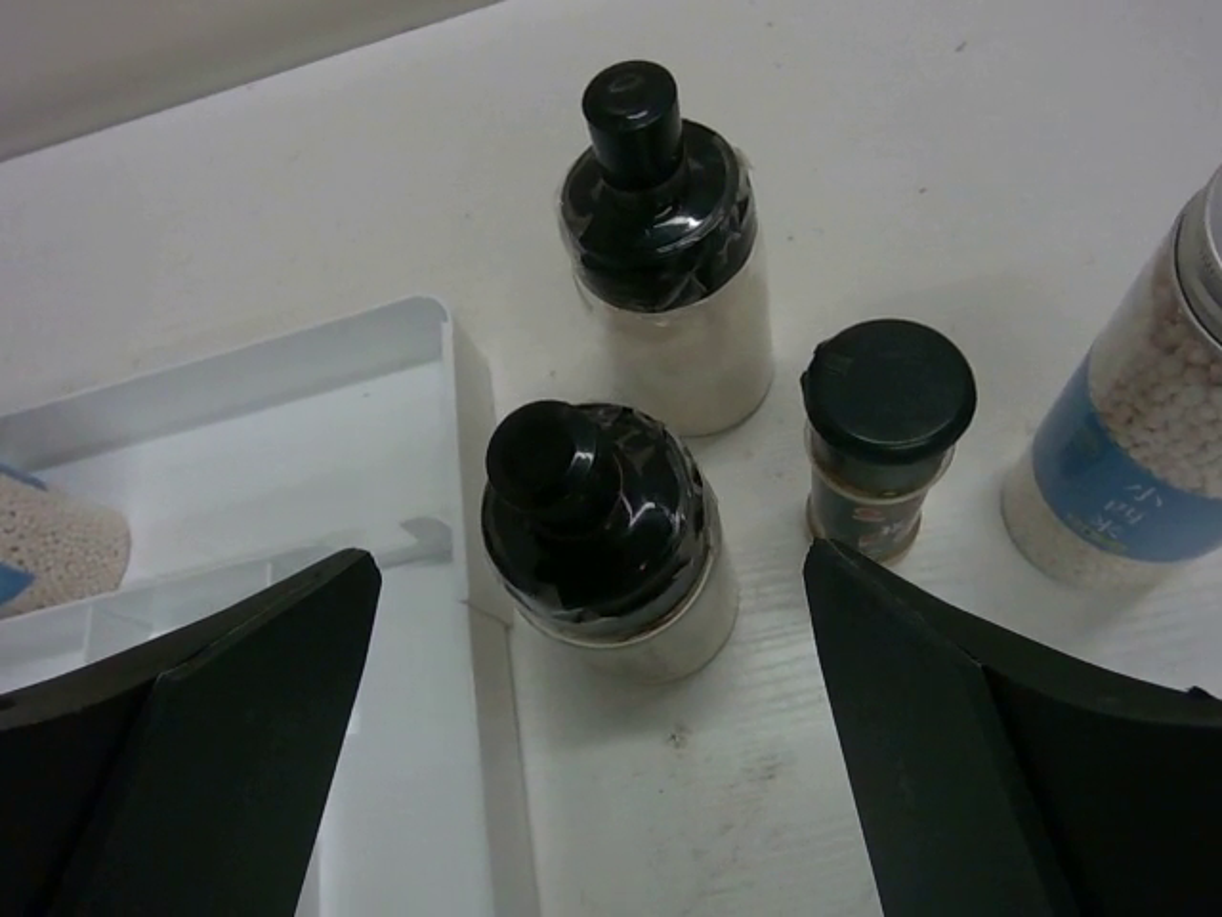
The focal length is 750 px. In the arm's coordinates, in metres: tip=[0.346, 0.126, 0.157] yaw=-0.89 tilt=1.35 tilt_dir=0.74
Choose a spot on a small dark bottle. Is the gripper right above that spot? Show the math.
Small dark bottle: pixel (888, 386)
Going straight down, the gripper lands at: (629, 609)
Offset right in the image ≈ 0.067 m
Offset up in the image ≈ 0.050 m
Image right, in the arm's axes = (cos(yaw), sin(yaw)) = (cos(-0.89), sin(-0.89)) = (0.629, -0.777)
Image up, in the arm's axes = (-sin(yaw), cos(yaw)) = (0.777, 0.629)
Move = offset right * image right + offset up * image up = 0.067 * (0.629, -0.777) + 0.050 * (0.777, 0.629) = (0.081, -0.021) m
New position = tip + move = (0.346, 0.126) + (0.081, -0.021) = (0.427, 0.105) m
Distance to move = sqrt(0.081^2 + (-0.021)^2) = 0.084 m
Lined up (within 0.02 m)? 0.084 >= 0.02, so no
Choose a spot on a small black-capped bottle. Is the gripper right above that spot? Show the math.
Small black-capped bottle: pixel (600, 524)
Going straight down, the gripper lands at: (629, 609)
Offset right in the image ≈ -0.002 m
Offset up in the image ≈ 0.015 m
Image right, in the arm's axes = (cos(yaw), sin(yaw)) = (cos(-0.89), sin(-0.89)) = (0.629, -0.777)
Image up, in the arm's axes = (-sin(yaw), cos(yaw)) = (0.777, 0.629)
Move = offset right * image right + offset up * image up = -0.002 * (0.629, -0.777) + 0.015 * (0.777, 0.629) = (0.010, 0.011) m
New position = tip + move = (0.346, 0.126) + (0.010, 0.011) = (0.356, 0.137) m
Distance to move = sqrt(0.010^2 + 0.011^2) = 0.015 m
Lined up (within 0.02 m)? 0.015 < 0.02, so yes
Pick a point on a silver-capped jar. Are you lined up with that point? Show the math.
Silver-capped jar: pixel (1114, 491)
Going straight down, the gripper lands at: (629, 609)
Offset right in the image ≈ 0.121 m
Offset up in the image ≈ 0.029 m
Image right, in the arm's axes = (cos(yaw), sin(yaw)) = (cos(-0.89), sin(-0.89)) = (0.629, -0.777)
Image up, in the arm's axes = (-sin(yaw), cos(yaw)) = (0.777, 0.629)
Move = offset right * image right + offset up * image up = 0.121 * (0.629, -0.777) + 0.029 * (0.777, 0.629) = (0.099, -0.076) m
New position = tip + move = (0.346, 0.126) + (0.099, -0.076) = (0.445, 0.050) m
Distance to move = sqrt(0.099^2 + (-0.076)^2) = 0.125 m
Lined up (within 0.02 m)? 0.125 >= 0.02, so no
